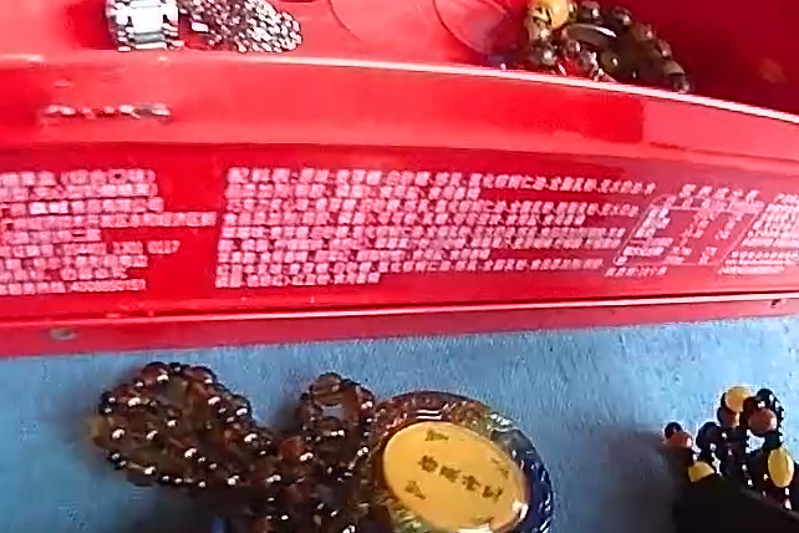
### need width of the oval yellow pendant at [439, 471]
2.7 centimetres.

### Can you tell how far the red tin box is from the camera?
10.6 centimetres.

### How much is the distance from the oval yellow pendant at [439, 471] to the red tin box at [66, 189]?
7.7 centimetres.

